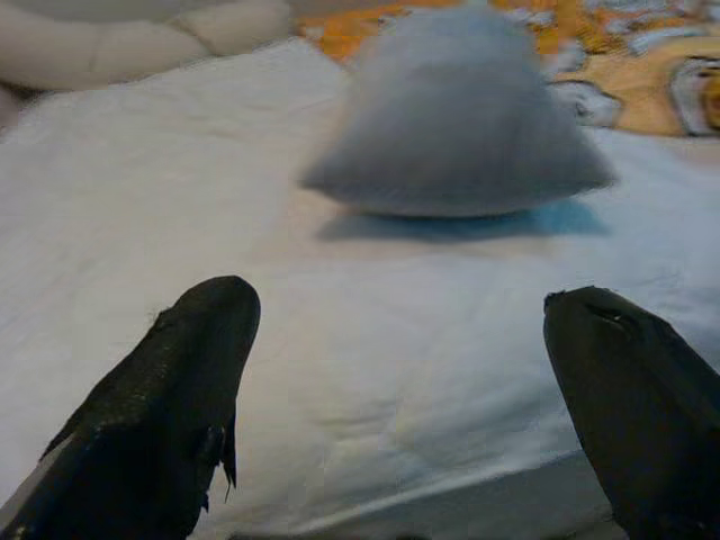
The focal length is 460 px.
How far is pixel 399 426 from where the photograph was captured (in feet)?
1.114

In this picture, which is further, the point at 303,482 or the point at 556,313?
the point at 303,482

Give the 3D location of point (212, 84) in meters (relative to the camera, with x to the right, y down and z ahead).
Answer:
(-0.313, -0.392, 0.952)

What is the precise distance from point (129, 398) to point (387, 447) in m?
0.300

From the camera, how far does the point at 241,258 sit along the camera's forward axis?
472 millimetres

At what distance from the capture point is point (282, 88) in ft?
2.890

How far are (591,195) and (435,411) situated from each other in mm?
291

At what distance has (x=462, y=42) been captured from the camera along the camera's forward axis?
441 mm

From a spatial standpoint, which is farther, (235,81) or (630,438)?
(235,81)

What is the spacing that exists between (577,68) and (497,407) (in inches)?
19.61

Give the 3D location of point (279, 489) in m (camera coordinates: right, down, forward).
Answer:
(-0.058, 0.151, 0.321)

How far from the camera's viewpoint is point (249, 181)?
1.970 ft

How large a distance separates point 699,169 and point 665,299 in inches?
7.69

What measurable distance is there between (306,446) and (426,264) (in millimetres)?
190

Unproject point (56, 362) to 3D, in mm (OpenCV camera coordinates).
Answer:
(-264, 77, 396)

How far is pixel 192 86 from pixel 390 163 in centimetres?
74.5

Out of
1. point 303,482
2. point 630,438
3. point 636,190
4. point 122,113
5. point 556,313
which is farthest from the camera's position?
point 122,113

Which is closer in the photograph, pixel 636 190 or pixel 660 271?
pixel 660 271

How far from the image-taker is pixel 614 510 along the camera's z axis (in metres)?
0.076

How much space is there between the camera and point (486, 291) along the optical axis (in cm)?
39.7

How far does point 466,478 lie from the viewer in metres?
0.348

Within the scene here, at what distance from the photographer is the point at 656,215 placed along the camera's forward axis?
445mm

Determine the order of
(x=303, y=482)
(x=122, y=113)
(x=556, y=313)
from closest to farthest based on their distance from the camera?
(x=556, y=313)
(x=303, y=482)
(x=122, y=113)
